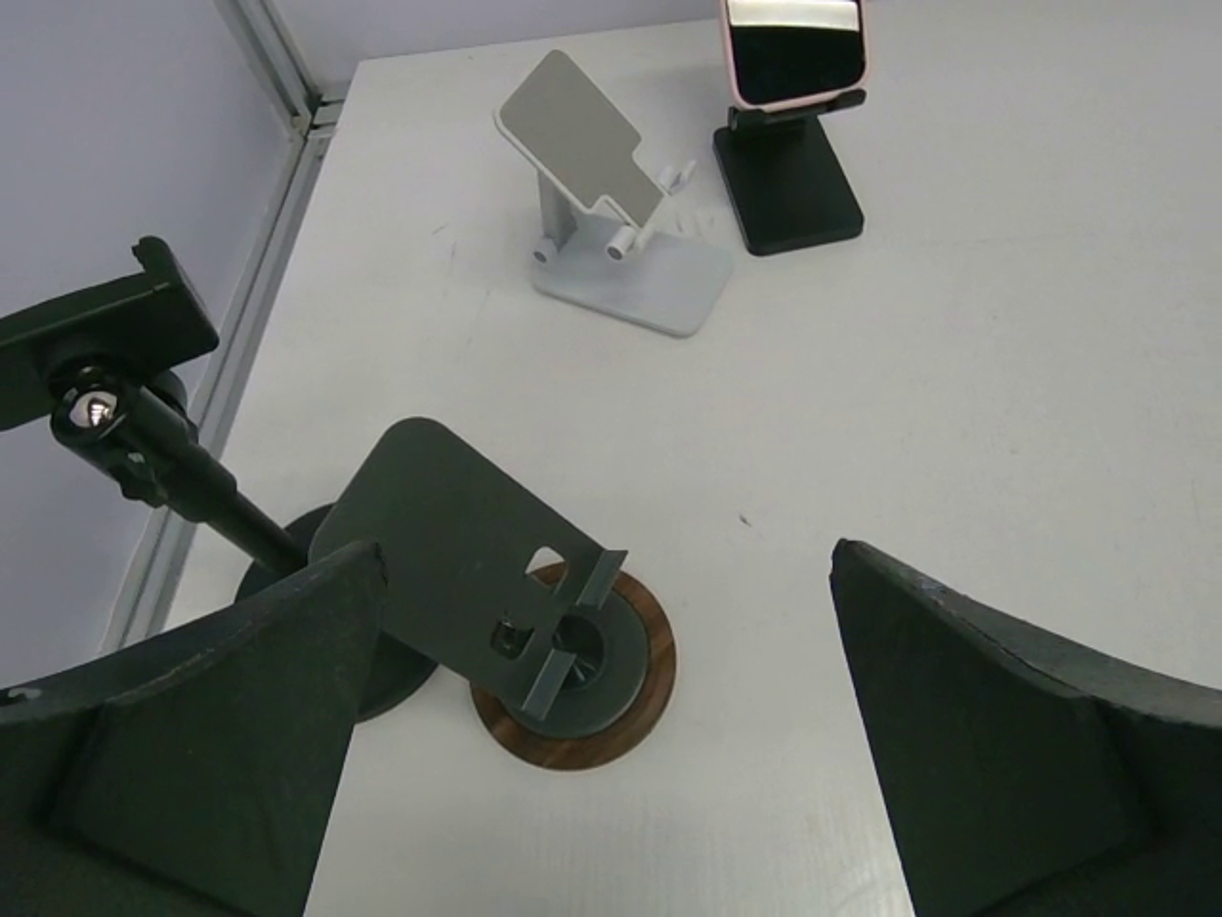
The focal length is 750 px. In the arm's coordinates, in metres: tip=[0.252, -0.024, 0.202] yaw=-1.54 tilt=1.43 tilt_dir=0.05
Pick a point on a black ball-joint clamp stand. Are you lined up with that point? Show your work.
Black ball-joint clamp stand: at (90, 354)
Spot straight below the gripper: (683, 746)
Gap right in the picture ~ -0.165 m
Gap up in the picture ~ 0.087 m
Picture right, in the arm's axes = (cos(yaw), sin(yaw)) = (cos(-1.54), sin(-1.54)) = (0.031, -1.000)
Picture up, in the arm's axes = (-sin(yaw), cos(yaw)) = (1.000, 0.031)
Move = gap right * picture right + gap up * picture up = -0.165 * (0.031, -1.000) + 0.087 * (1.000, 0.031) = (0.082, 0.168) m
New position = tip + move = (0.252, -0.024) + (0.082, 0.168) = (0.334, 0.144) m
Distance to move = sqrt(0.082**2 + 0.168**2) = 0.187 m
Lined up (within 0.02 m)? 0.187 >= 0.02, so no
